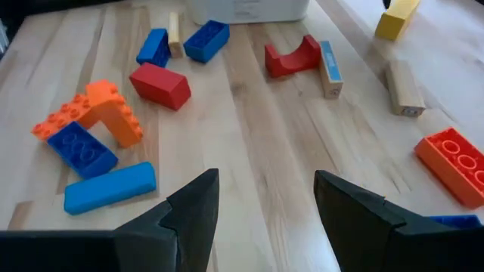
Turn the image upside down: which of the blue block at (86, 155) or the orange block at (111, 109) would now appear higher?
the blue block
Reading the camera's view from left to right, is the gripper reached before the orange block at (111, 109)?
no
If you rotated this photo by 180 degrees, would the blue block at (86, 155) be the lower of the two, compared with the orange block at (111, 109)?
no
